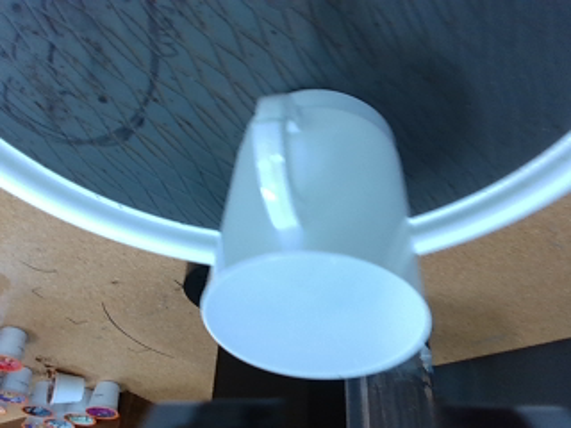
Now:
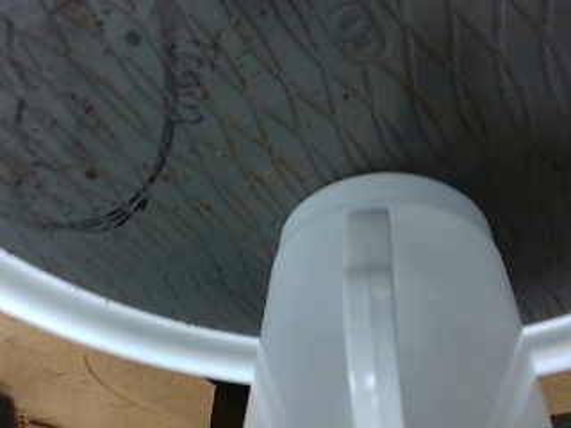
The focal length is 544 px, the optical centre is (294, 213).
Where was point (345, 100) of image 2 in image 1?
[273, 35]
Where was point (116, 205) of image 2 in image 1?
[122, 124]
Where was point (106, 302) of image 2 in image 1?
[120, 206]
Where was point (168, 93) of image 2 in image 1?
[152, 34]
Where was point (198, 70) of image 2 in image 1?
[171, 17]
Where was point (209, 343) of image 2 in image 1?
[198, 237]
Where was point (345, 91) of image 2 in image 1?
[272, 29]
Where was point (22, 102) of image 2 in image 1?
[52, 46]
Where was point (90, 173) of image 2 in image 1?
[102, 99]
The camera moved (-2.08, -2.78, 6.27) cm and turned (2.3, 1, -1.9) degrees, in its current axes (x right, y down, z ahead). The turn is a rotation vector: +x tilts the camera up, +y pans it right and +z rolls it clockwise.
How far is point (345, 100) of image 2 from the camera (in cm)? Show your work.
Match in image 1: (273, 35)
Lens distortion: small
Corrected for the turn = (273, 35) rotated by (-2.3, -1, 1.9) degrees = (269, 58)
Disparity in x = 269 - 345 = -76 px
Pixels from centre = 269 - 294 = -25 px
Depth = (focal length · move right - pixels from centre · move ahead) / disparity = (544 · (-2.08) - (-25) · 6.27) / (-76) = (-1131.52 - (-156.75)) / (-76) = -974.77 / (-76) = 12.8 cm
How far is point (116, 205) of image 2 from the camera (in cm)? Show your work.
Match in image 1: (122, 124)
Lens distortion: small
Corrected for the turn = (122, 124) rotated by (-2.3, -1, 1.9) degrees = (115, 140)
Disparity in y = 140 - 205 = -65 px
Pixels from centre = 140 - 213 = -73 px
Depth = (focal length · move down - pixels from centre · move ahead) / disparity = (544 · (-2.78) - (-73) · 6.27) / (-65) = (-1512.32 - (-457.71)) / (-65) = -1054.61 / (-65) = 16.2 cm
